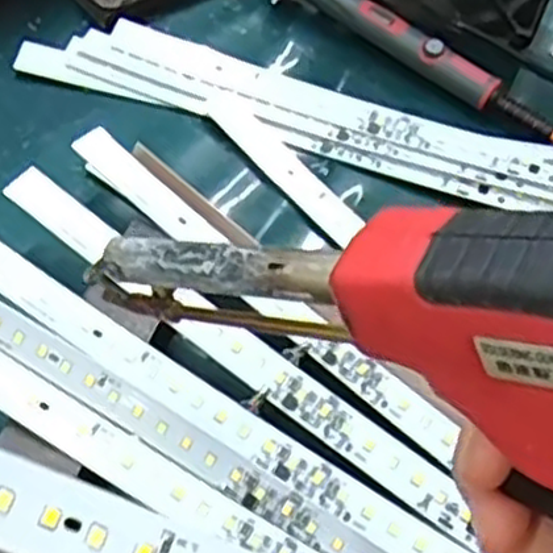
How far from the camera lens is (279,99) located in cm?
43.8

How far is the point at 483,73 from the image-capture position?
454 millimetres

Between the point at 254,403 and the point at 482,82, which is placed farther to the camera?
the point at 482,82

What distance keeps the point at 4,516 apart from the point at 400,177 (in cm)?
28.8

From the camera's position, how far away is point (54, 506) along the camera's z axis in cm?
18.1

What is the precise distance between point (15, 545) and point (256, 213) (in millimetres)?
248

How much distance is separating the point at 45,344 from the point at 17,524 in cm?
14.1

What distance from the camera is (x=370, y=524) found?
1.030 feet

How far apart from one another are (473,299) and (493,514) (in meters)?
0.070

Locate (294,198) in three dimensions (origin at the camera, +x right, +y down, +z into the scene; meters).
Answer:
(0.008, -0.036, 0.412)

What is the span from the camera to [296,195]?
0.412 metres

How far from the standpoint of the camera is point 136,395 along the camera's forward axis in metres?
0.313

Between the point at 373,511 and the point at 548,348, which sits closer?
the point at 548,348

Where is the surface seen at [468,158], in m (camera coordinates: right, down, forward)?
(0.090, -0.055, 0.422)

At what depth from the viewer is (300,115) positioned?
1.429 feet

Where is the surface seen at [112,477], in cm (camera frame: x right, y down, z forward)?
(-5.6, 6.8, 30.6)

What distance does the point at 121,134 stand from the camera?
1.382ft

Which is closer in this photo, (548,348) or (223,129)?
(548,348)

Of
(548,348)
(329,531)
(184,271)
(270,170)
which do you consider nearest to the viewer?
(548,348)

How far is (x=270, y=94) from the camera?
17.31 inches

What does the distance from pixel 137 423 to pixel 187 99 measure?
0.188 metres

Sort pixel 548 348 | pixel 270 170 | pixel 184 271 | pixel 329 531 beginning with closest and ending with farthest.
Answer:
pixel 548 348 < pixel 184 271 < pixel 329 531 < pixel 270 170

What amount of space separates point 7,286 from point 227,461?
106 mm
